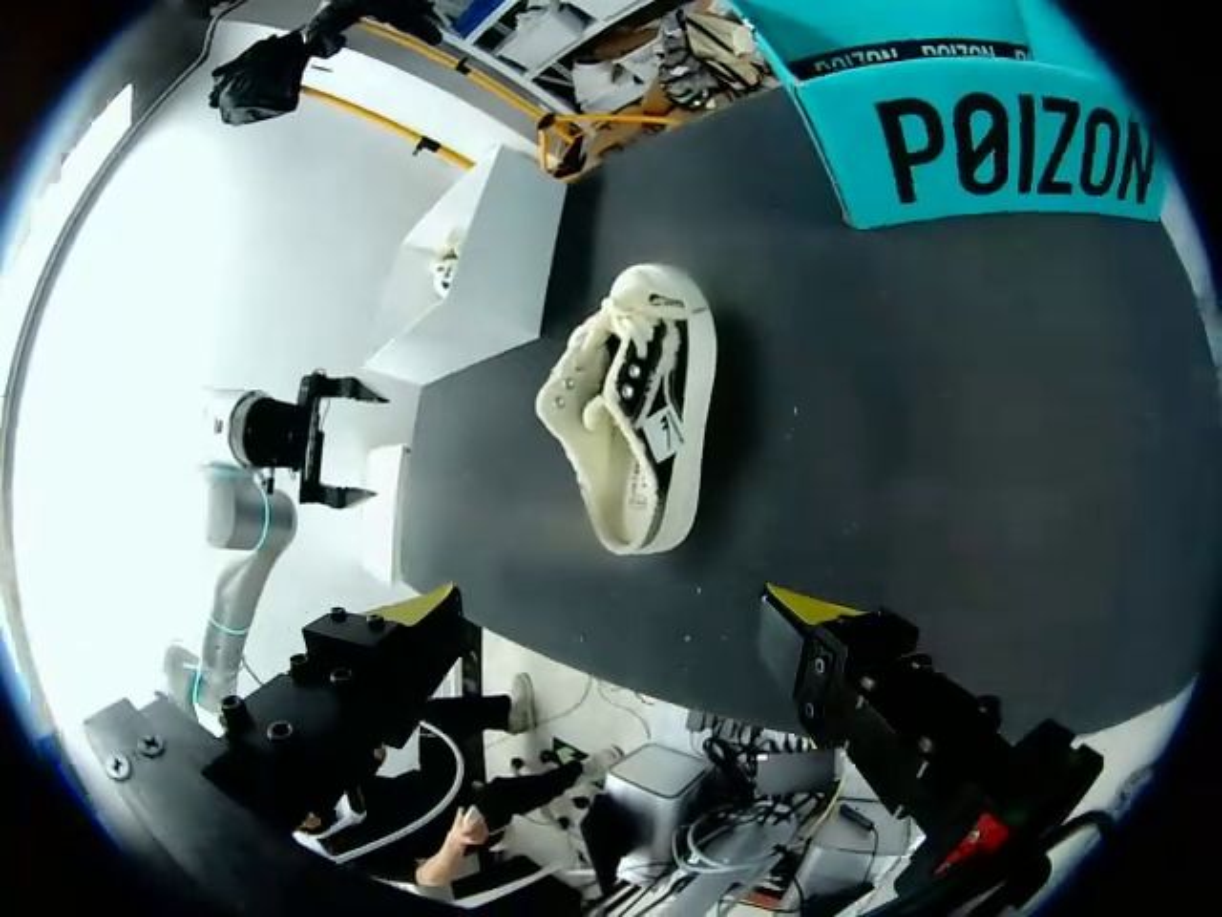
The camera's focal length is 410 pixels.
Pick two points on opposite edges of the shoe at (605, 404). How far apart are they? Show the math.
Physical size ≈ 13.6 cm
Edge pixels: (539, 396), (706, 418)
Size in the image = √((706 − 539)² + (418 − 396)²) = 168 px
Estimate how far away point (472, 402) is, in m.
0.590
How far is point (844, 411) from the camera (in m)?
0.256
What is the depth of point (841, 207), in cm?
26.5
